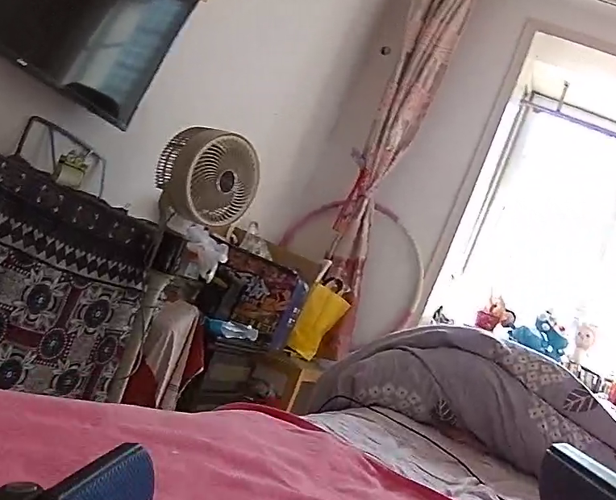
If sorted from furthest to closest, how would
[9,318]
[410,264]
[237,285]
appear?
1. [410,264]
2. [237,285]
3. [9,318]

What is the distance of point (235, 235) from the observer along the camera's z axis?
2.423m

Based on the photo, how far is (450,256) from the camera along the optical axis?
110.15 inches

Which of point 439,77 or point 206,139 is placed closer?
point 206,139

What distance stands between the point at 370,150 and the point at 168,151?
4.735 ft

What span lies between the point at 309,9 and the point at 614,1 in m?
1.601

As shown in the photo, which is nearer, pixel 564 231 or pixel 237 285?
pixel 237 285

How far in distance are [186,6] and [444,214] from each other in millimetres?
1614

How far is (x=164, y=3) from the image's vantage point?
153.1cm

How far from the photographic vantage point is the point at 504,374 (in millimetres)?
1146

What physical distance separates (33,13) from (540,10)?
254.4 cm

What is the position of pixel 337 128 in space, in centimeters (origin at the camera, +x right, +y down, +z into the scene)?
(14.1, -60.4, 295.3)

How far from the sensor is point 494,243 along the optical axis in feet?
11.104

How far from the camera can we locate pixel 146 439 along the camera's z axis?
346mm

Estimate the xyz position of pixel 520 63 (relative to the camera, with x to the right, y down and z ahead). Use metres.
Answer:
(1.051, -0.962, 2.813)

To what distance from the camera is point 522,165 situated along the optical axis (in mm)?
3399

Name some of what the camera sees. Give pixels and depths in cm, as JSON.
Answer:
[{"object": "pink blanket", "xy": [226, 494], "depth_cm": 32.8}]

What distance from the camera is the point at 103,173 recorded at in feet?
5.695
